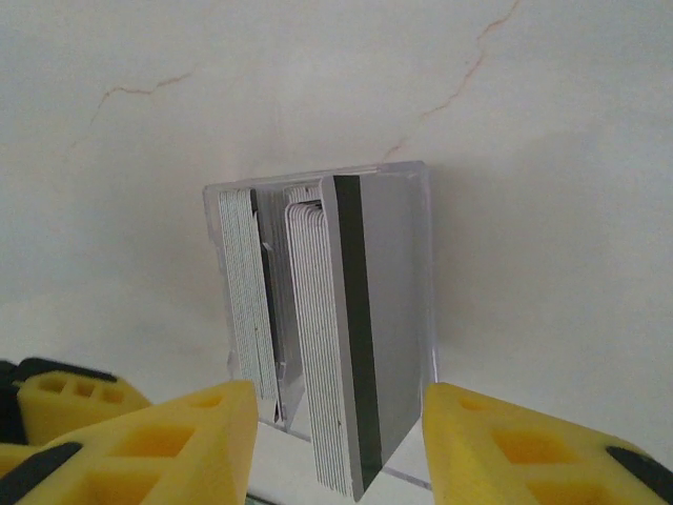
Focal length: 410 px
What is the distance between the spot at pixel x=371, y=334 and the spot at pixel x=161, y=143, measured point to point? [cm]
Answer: 18.0 cm
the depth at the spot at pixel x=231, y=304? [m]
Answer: 0.165 m
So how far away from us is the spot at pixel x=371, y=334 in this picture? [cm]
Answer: 13.2 cm
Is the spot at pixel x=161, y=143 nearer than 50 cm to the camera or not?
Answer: Yes
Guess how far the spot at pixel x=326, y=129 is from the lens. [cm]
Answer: 19.2 cm
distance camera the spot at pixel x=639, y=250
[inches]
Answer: 5.8 in
